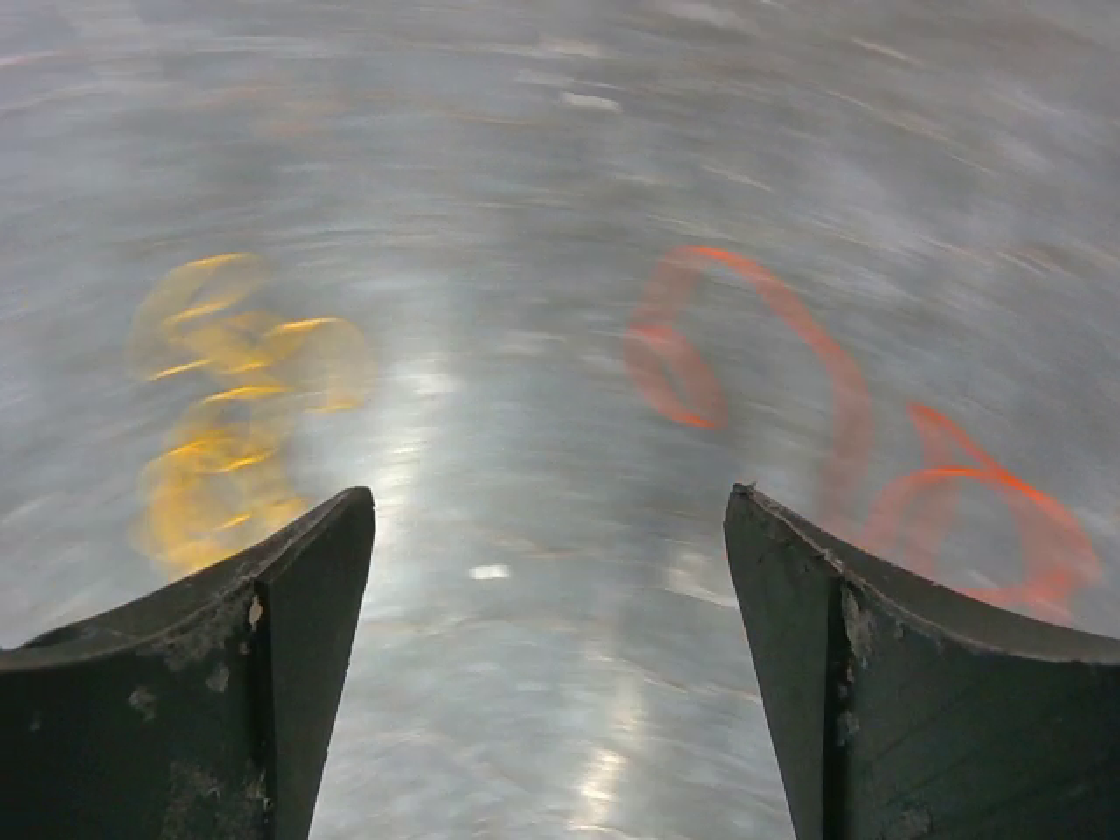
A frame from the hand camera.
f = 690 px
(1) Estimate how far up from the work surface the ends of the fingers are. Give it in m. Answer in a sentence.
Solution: The tips are 0.136 m up.
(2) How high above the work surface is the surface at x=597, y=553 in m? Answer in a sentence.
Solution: Its height is 0.000 m.
